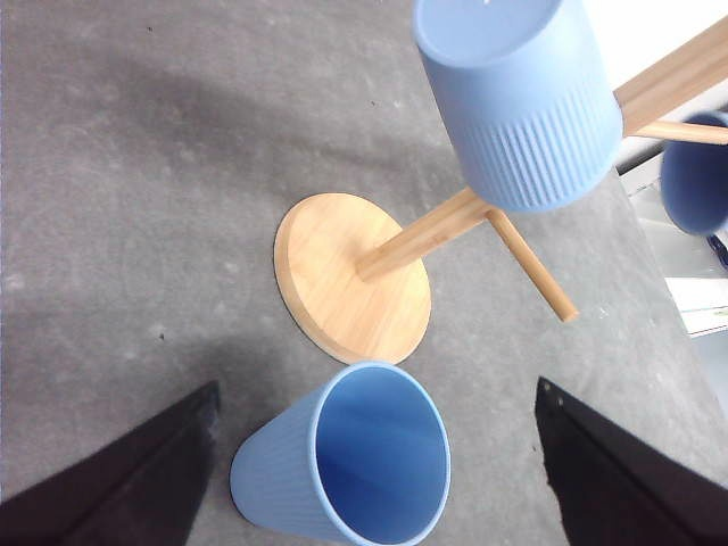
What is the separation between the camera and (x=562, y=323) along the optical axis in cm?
61.4

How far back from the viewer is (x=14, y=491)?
0.24 metres

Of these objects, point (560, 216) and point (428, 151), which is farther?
point (560, 216)

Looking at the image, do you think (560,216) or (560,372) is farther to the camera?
(560,216)

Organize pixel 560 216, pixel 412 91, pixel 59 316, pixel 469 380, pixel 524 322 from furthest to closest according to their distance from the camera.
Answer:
pixel 560 216
pixel 412 91
pixel 524 322
pixel 469 380
pixel 59 316

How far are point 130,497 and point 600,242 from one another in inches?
31.25

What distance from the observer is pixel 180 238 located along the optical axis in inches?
13.56

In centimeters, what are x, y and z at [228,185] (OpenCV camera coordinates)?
(-11.2, -6.4, 38.6)

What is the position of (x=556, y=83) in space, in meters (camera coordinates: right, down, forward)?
(0.069, -0.074, 0.203)

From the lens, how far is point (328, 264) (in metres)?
0.40

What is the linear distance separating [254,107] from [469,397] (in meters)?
0.31

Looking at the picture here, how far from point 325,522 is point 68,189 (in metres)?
0.24

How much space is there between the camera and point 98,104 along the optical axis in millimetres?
347

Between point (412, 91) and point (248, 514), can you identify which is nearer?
point (248, 514)

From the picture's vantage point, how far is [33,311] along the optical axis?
0.27 m

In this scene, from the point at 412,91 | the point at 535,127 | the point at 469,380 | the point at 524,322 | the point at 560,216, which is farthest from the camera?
the point at 560,216

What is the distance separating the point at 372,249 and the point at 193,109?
0.578ft

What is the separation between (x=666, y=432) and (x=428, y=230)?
0.51 m

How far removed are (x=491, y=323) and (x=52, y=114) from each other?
15.99 inches

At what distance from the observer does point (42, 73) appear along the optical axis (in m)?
0.33

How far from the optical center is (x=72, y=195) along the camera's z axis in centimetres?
31.0

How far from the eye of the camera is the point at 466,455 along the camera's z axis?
0.43m

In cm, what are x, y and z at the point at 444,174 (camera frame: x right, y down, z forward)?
(7.4, -11.0, 58.1)
